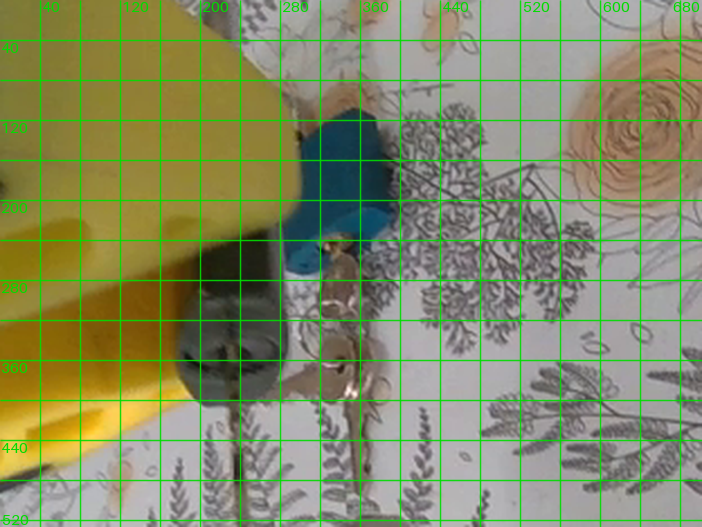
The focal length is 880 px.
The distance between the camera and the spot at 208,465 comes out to 27.1 cm.
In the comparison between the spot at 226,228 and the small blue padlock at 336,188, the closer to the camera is the spot at 226,228.
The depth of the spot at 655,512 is 16.5 cm.
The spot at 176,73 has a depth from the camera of 8.3 cm.
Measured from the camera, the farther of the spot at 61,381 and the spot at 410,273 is the spot at 410,273.
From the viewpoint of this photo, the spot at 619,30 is 20.7 cm away.
